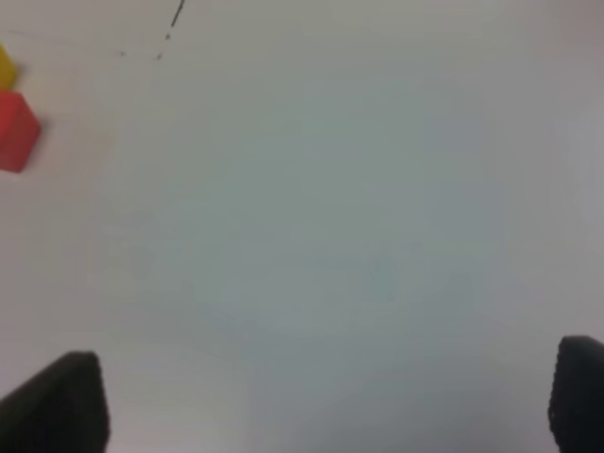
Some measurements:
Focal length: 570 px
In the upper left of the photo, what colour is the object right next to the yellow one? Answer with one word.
Red
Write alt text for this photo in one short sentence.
A mostly bare, pale surface with a red block and part of a yellow object at the left edge, seen between two dark gripper fingertips.
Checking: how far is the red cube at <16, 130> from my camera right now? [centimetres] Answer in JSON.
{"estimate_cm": 35.5}
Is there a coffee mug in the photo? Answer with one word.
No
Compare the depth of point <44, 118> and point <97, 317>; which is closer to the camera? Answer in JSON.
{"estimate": "point <97, 317>"}
